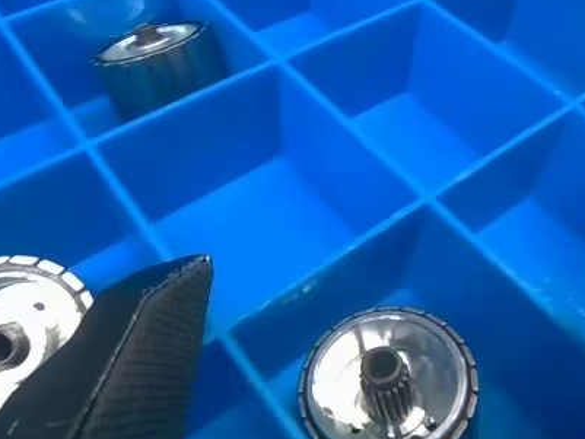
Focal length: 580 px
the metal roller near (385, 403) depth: 0.109 metres
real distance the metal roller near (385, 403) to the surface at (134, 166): 0.084 metres
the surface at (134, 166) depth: 0.146 metres
